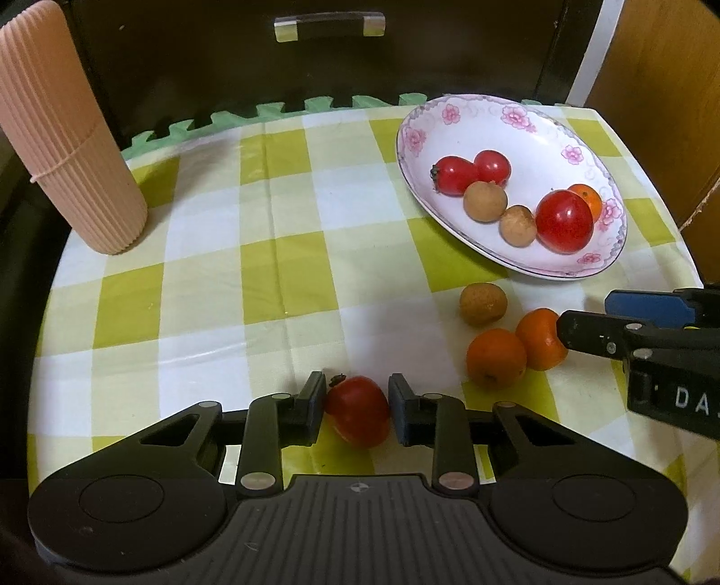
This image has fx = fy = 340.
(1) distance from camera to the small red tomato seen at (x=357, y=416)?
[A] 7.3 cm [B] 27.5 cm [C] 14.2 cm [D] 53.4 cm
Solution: [C] 14.2 cm
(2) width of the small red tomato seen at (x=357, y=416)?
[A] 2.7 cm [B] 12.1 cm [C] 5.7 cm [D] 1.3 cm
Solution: [A] 2.7 cm
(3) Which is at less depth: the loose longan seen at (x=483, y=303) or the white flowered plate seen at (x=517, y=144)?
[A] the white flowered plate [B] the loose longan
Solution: [B] the loose longan
